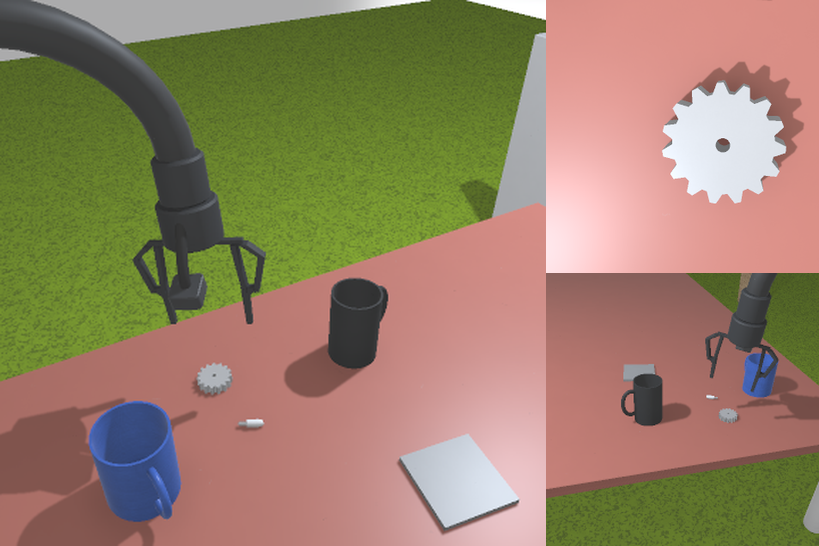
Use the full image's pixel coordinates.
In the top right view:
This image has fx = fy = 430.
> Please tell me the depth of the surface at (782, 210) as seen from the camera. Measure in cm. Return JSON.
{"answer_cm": 19.0}
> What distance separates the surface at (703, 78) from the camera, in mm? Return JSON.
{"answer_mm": 183}
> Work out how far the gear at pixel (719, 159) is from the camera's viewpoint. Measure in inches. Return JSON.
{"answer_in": 6.9}
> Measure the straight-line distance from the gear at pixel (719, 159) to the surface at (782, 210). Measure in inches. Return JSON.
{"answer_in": 1.6}
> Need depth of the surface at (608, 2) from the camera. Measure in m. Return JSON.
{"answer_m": 0.183}
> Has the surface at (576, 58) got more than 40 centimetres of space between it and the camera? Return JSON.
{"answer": false}
